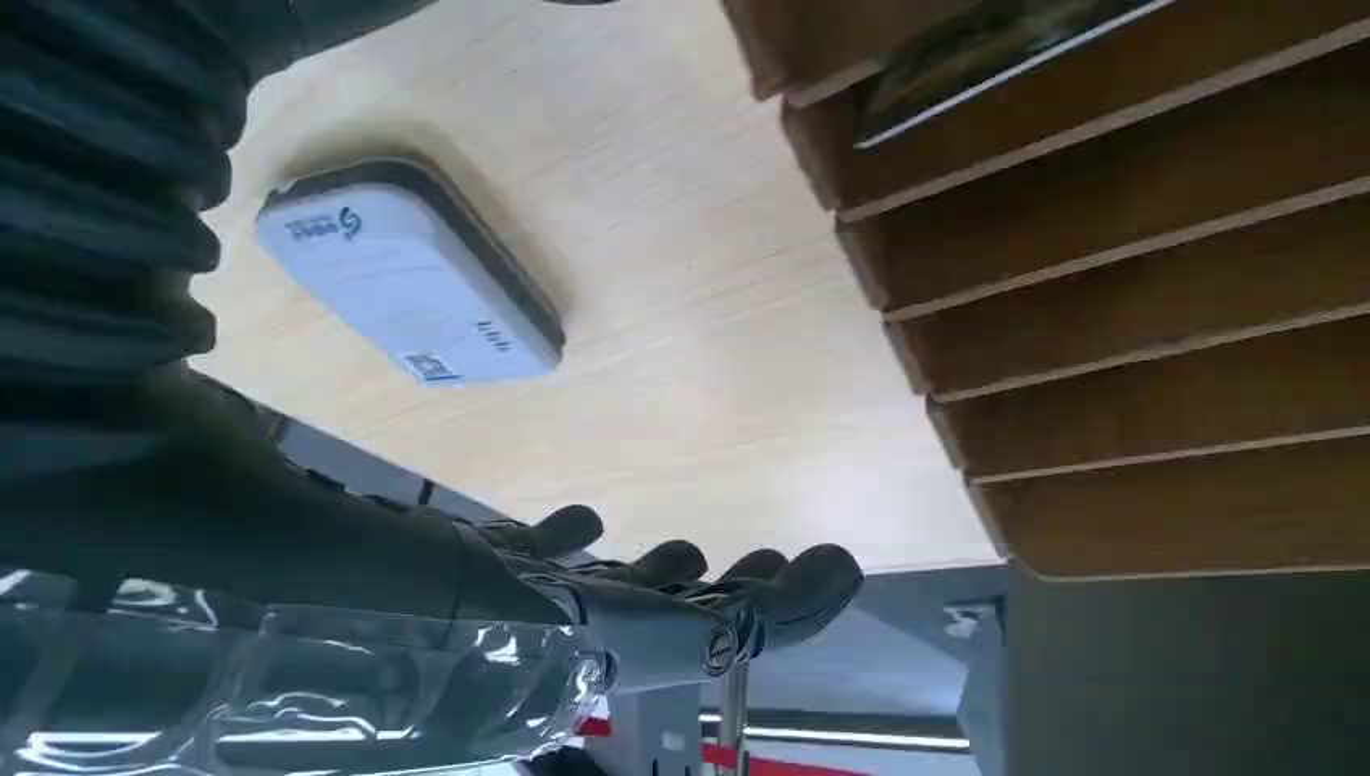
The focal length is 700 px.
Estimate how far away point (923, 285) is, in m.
0.164
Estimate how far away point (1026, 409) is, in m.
0.189
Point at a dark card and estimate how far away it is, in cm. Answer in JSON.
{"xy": [987, 49], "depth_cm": 10.4}
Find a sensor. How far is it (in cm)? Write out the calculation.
Location: (404, 267)
Edges: (317, 175), (519, 378)
Span in the image = √((519 - 317)² + (378 - 175)²) = 286 px
Actual span ≈ 13.5 cm
Distance = focal length · actual span / span in the image = 700 · 13.5 / 286 = 33.0 cm
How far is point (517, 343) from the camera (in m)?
0.349
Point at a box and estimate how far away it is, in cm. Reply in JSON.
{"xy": [1164, 291], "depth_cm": 15.7}
